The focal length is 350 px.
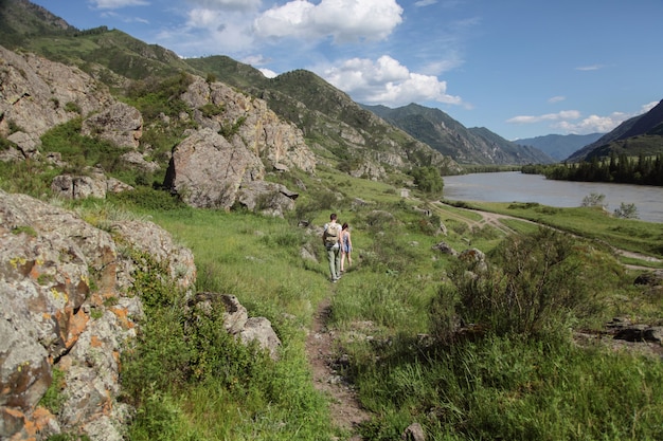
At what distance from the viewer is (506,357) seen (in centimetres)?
488

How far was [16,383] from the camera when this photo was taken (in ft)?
10.3

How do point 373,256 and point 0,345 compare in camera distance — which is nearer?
point 0,345

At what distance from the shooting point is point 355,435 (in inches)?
196

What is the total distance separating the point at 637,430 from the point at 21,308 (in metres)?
6.23

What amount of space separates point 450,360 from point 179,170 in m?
20.8

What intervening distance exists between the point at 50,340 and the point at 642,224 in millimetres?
84473

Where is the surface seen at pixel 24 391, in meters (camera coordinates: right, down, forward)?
(-2.80, 1.57, 3.21)

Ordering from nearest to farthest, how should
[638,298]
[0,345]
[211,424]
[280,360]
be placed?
[0,345]
[211,424]
[280,360]
[638,298]

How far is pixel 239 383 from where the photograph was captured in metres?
5.32

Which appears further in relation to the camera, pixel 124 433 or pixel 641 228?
pixel 641 228

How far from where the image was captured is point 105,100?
29.7 meters

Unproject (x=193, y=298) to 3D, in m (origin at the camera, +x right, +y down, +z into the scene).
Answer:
(-2.63, 1.49, 6.68)

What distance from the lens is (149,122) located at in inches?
1204

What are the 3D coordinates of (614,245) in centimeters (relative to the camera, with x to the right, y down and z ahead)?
(4198, 377, 5206)

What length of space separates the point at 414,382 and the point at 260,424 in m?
2.41

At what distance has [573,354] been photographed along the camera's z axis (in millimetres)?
4695

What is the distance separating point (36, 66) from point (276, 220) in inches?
862

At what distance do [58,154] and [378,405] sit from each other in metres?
24.8

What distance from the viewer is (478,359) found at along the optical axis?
5.10 meters

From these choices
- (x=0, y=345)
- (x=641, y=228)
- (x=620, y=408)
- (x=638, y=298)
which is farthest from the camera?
(x=641, y=228)

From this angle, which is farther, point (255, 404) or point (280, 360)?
point (280, 360)

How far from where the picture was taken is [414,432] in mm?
4441
